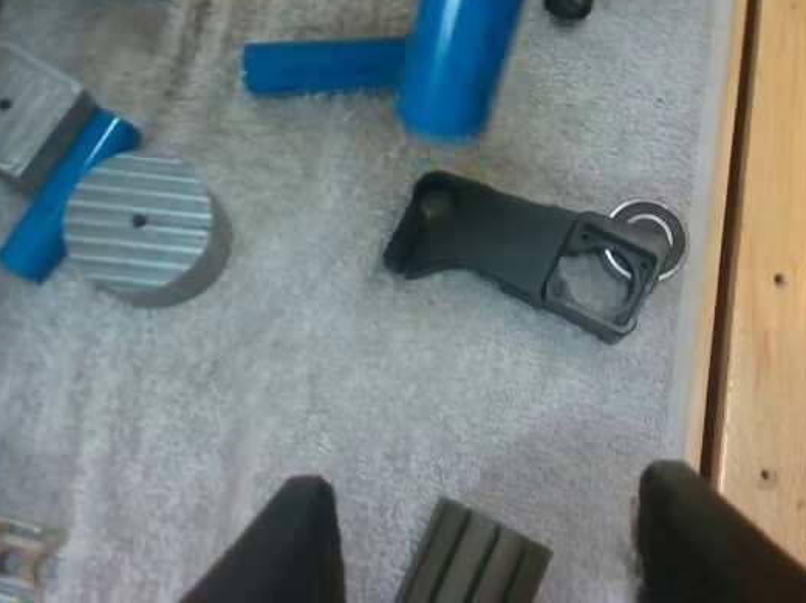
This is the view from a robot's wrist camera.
Prompt: With x increasing to the right across the image, is the x-coordinate of the small metal block @ 13,109 less than that of the grey disc @ 146,231?
Response: yes

Prompt: On a mirror-reversed display of this view, which side of the grey disc @ 146,231 would the metal disc @ 648,215 show up on, right or left?
Response: left

Prompt: To swap the places of the metal disc @ 648,215 and the small metal block @ 13,109, which way in the image must the small metal block @ 13,109 move, left or right?
Response: right

